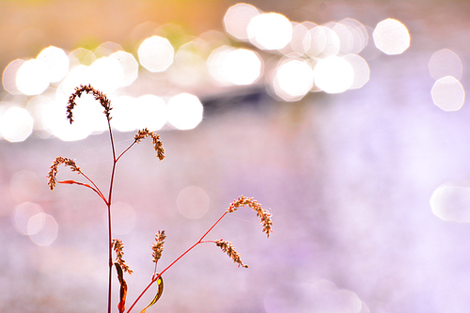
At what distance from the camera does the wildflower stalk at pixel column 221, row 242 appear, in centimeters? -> 24.9
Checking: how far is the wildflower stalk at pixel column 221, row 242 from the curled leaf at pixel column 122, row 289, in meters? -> 0.060
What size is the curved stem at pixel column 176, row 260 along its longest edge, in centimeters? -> 8.3
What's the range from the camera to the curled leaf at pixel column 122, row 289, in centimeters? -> 24.6
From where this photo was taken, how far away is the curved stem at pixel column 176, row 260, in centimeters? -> 24.9
